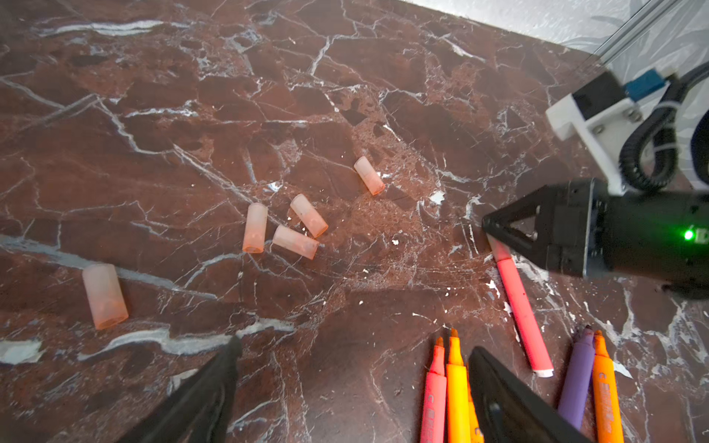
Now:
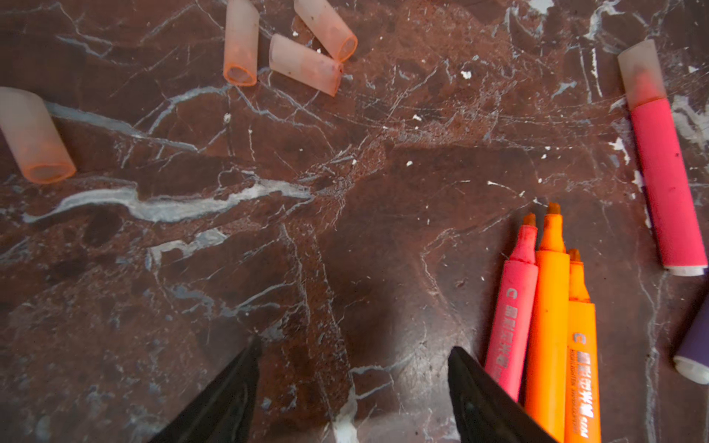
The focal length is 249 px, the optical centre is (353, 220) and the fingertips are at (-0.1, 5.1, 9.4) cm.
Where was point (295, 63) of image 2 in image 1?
[290, 242]
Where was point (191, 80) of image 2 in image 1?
[218, 249]
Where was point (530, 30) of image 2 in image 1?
[431, 214]
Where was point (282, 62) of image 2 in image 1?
[281, 241]
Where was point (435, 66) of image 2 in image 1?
[376, 237]
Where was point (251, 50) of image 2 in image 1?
[262, 233]
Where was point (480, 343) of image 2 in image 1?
[414, 441]
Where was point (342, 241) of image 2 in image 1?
[315, 363]
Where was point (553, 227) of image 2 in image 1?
[454, 347]
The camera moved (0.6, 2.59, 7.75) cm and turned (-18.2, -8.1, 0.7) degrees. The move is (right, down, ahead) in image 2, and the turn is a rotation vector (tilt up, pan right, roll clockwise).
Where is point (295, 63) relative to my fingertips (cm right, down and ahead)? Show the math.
Same point in image 1: (290, 242)
Lens distortion: small, but non-square pixels can throw off triangulation
Depth by eye ≈ 12.5 cm
Right of the camera ≈ -2.9 cm
Down from the camera ≈ -7.4 cm
From the fingertips = (right, down, depth) - fingertips = (-2.9, -7.4, 12.5) - (-0.1, 5.1, 9.4) = (-2.8, -12.5, 3.1) cm
Is that point where the fingertips would close? no
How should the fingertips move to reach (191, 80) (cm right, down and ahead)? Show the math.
Same point in image 1: (218, 249)
Lens distortion: small, but non-square pixels can throw off triangulation
Depth by eye ≈ 12.8 cm
Right of the camera ≈ -8.4 cm
Down from the camera ≈ -6.7 cm
From the fingertips = (right, down, depth) - fingertips = (-8.4, -6.7, 12.8) - (-0.1, 5.1, 9.4) = (-8.3, -11.8, 3.4) cm
Is that point where the fingertips would close? no
